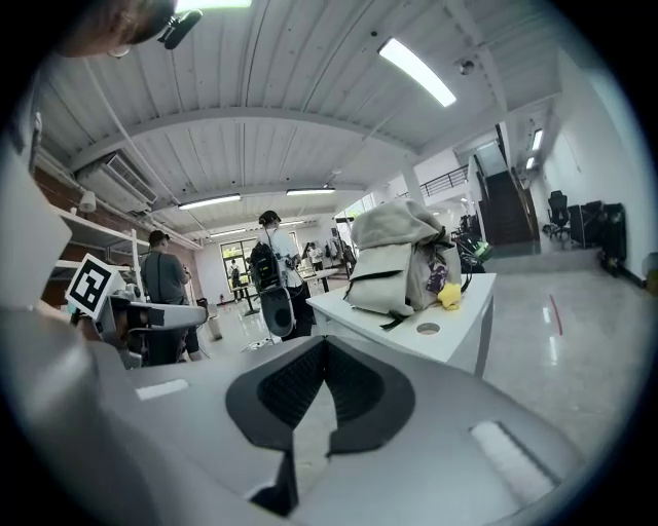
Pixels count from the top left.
Question: Which one is closer up, the point at (x=249, y=130) or the backpack at (x=396, y=262)?
Answer: The nearer one is the backpack at (x=396, y=262).

Question: The point at (x=373, y=272) vs the point at (x=414, y=186), which is nearer the lens?
Answer: The point at (x=373, y=272) is closest.

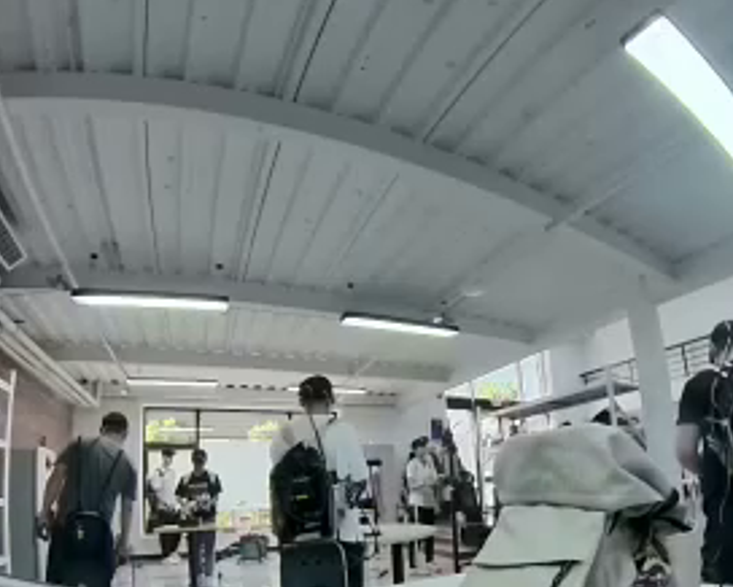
Question: Which one is closer up, the backpack at (x=575, y=537) or the point at (x=445, y=313)?
Answer: The nearer one is the backpack at (x=575, y=537).

Question: The point at (x=545, y=127) vs the point at (x=144, y=313), which is nearer the lens?
Answer: The point at (x=545, y=127) is closest.

